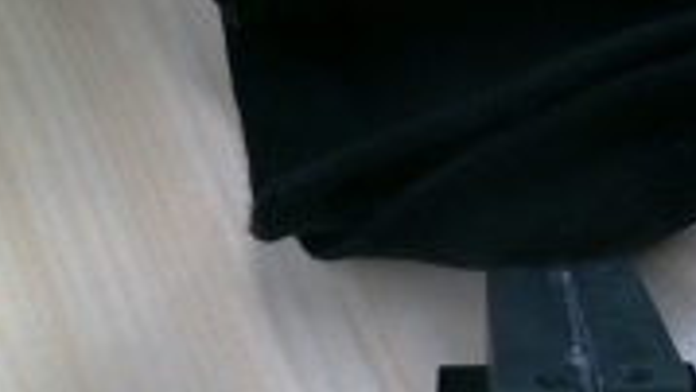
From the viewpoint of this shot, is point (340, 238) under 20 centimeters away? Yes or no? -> yes
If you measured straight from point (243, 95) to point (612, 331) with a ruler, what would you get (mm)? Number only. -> 71
